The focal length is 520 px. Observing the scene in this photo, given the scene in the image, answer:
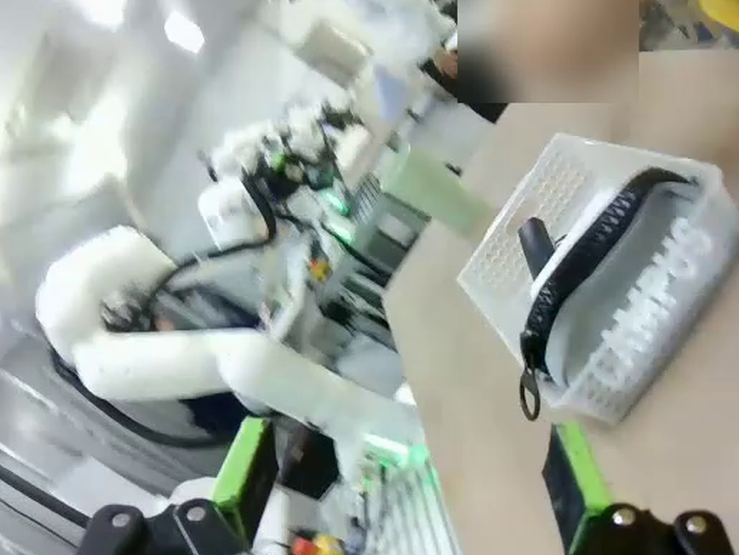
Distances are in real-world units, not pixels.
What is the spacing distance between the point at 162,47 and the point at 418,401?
3.621 metres

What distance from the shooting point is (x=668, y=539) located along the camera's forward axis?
0.277ft

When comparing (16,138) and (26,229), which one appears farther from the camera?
(26,229)

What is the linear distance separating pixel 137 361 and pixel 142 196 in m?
4.516

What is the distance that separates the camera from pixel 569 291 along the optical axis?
0.362 meters

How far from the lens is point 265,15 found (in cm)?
466.8

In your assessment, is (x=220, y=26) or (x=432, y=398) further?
(x=220, y=26)

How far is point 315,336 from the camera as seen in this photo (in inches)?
101.24

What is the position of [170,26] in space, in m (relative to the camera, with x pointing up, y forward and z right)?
(1.806, 3.258, -1.445)

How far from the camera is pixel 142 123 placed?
3858 mm

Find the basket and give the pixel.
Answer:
(515, 248)

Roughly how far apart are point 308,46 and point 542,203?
15.822 feet

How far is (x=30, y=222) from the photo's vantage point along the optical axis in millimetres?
2881

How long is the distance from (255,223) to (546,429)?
0.736 m

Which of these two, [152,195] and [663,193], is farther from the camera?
[152,195]

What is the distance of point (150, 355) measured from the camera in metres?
0.838

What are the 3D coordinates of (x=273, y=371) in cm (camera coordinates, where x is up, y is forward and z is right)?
(-15.8, 85.5, -16.1)

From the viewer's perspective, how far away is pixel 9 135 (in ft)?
6.993
